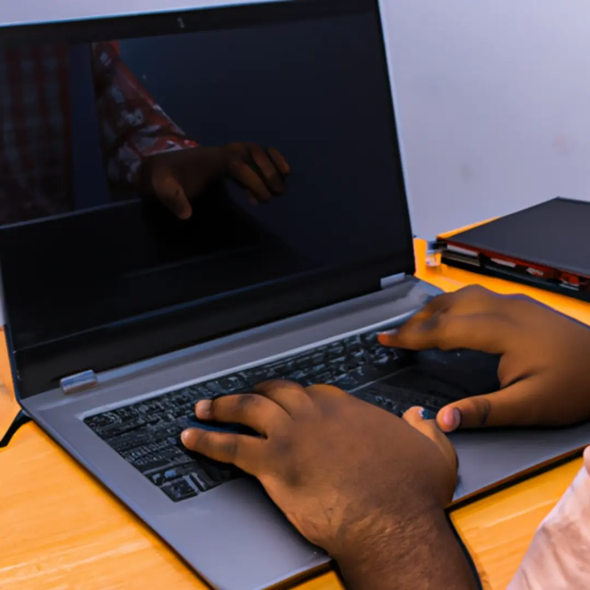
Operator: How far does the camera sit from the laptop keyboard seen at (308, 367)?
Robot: Roughly 82.2cm.
